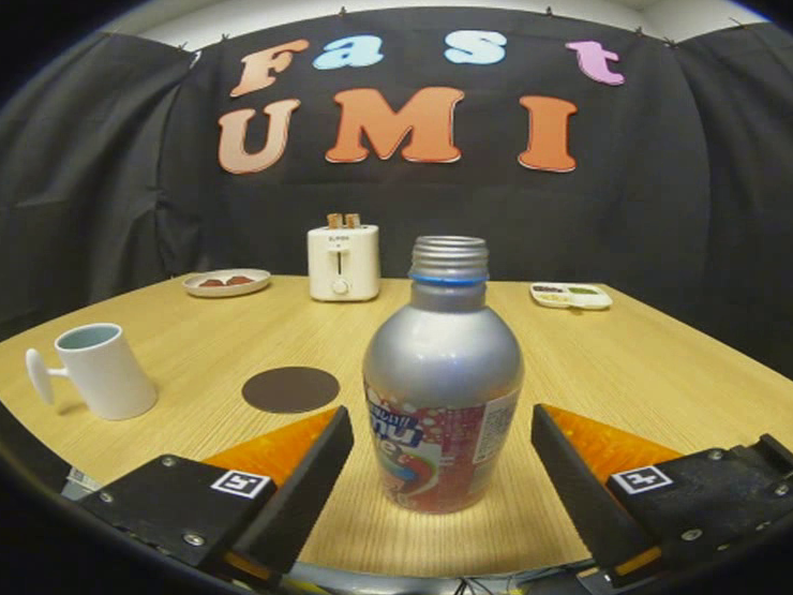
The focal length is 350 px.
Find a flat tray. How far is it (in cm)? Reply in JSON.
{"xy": [570, 295], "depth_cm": 68.4}
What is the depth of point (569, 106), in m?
0.74
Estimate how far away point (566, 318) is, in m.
0.58
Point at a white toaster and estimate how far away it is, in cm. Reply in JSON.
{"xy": [344, 261], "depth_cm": 63.1}
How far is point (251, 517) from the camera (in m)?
0.06
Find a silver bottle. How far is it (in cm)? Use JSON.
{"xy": [443, 386], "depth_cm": 13.4}
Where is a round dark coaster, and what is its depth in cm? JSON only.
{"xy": [289, 389], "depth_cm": 31.5}
